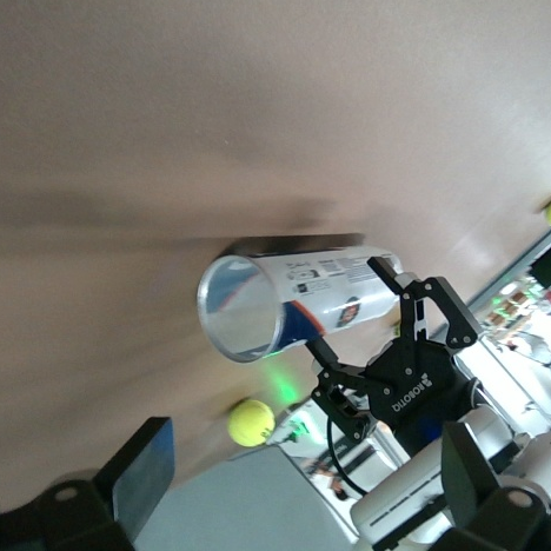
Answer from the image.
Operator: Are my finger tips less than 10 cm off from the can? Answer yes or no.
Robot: no
